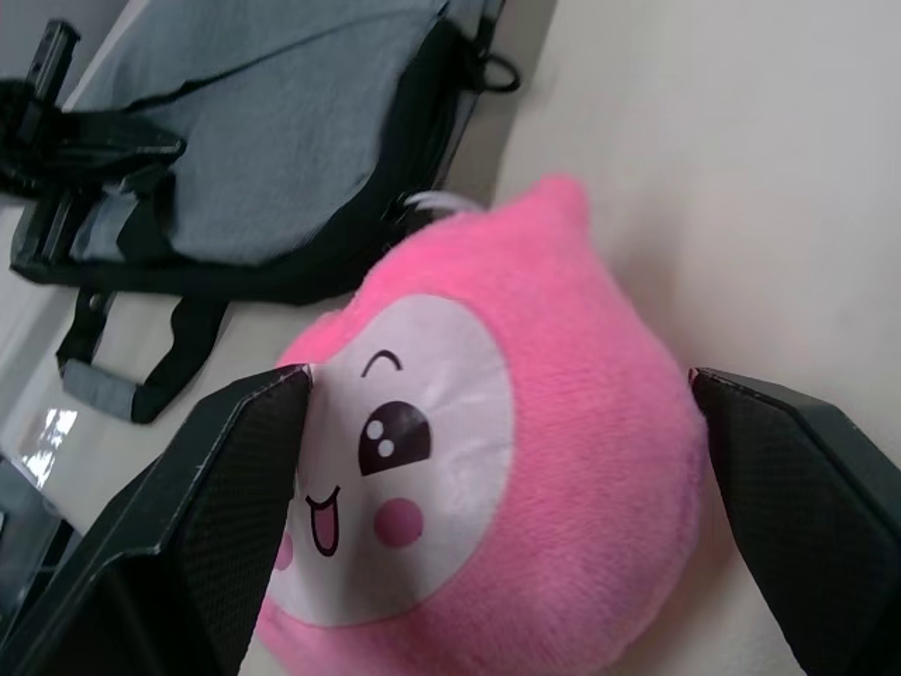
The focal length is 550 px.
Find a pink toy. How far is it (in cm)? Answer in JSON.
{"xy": [484, 464], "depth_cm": 8.1}
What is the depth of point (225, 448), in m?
0.068
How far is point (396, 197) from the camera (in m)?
0.155
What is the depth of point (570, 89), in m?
0.161
